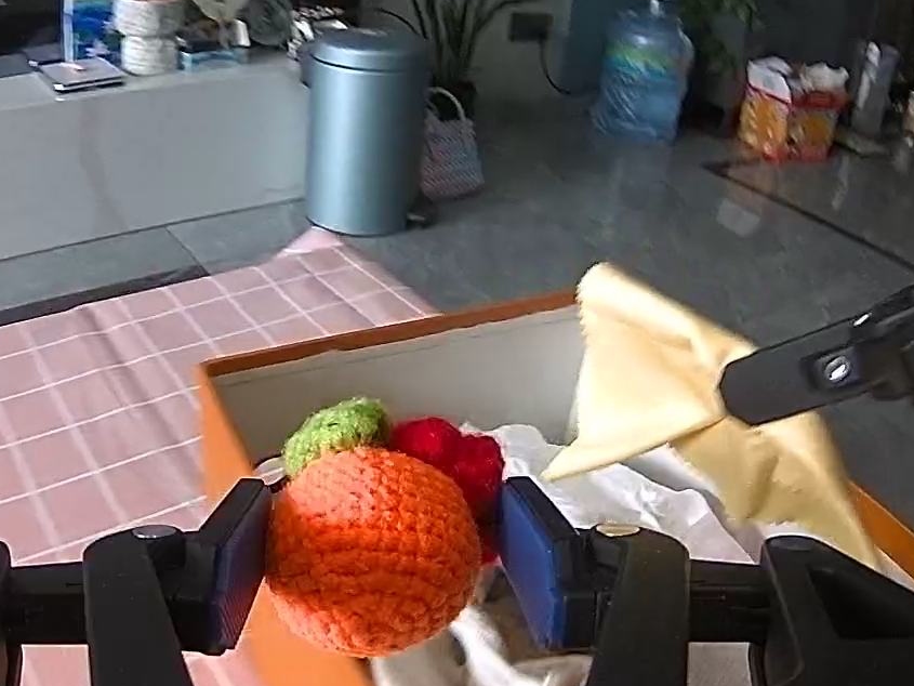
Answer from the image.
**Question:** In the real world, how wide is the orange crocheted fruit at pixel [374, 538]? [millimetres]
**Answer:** Roughly 35 mm

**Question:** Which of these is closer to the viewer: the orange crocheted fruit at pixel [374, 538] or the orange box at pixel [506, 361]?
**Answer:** The orange crocheted fruit

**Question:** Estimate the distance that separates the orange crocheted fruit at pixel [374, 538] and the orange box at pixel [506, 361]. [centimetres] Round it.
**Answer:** Roughly 27 cm

